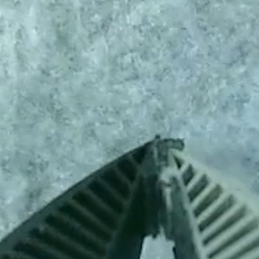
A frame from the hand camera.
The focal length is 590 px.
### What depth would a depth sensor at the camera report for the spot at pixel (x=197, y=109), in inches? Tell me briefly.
Roughly 6.7 inches.

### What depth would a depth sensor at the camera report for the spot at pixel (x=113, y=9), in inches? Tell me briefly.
Roughly 6.5 inches.

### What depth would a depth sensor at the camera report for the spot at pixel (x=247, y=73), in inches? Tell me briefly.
Roughly 6.4 inches.

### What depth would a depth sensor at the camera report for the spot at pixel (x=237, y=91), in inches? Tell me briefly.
Roughly 6.5 inches.

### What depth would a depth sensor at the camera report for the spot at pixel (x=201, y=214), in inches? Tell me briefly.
Roughly 4.3 inches.

